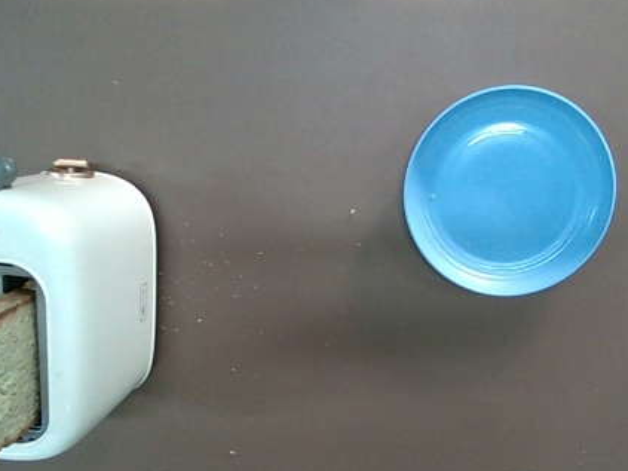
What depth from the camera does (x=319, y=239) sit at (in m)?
0.58

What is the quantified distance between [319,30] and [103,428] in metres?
0.48

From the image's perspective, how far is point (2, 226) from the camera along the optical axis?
0.45m

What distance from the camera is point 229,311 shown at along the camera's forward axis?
0.61 meters

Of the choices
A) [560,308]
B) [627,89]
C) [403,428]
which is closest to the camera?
[627,89]

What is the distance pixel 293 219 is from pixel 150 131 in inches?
6.37

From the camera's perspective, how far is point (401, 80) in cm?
54.7

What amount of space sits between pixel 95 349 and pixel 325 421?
0.846 ft

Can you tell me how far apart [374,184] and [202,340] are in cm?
24.7

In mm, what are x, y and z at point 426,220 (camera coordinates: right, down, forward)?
(110, -14, 556)

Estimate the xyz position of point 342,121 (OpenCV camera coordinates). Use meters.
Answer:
(0.028, -0.109, 0.561)

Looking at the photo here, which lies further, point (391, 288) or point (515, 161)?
point (391, 288)

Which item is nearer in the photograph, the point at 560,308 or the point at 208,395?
the point at 560,308

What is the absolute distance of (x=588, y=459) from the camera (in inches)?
23.24

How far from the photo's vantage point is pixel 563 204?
53.7 cm

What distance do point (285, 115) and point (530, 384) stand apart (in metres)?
0.38

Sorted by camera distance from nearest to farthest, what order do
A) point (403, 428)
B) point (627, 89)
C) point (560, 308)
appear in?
1. point (627, 89)
2. point (560, 308)
3. point (403, 428)

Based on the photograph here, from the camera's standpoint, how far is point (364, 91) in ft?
1.81

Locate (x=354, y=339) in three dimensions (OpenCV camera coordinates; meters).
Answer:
(0.043, 0.109, 0.600)

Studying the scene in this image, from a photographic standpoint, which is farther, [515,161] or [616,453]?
[616,453]

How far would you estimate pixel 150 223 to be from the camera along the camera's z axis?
582mm

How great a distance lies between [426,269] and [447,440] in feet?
0.64

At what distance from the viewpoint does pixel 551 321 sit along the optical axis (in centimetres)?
56.9
